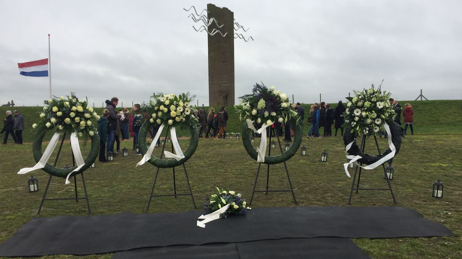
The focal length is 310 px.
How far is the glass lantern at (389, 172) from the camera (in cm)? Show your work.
Edges: (389, 165), (391, 180)
True size ~ 36.9 cm
Size in pixels = sqrt((391 - 389)**2 + (180 - 165)**2) = 15 px
Depth = focal length * true size / size in pixels = 310 * 36.9 / 15 = 762.6 cm
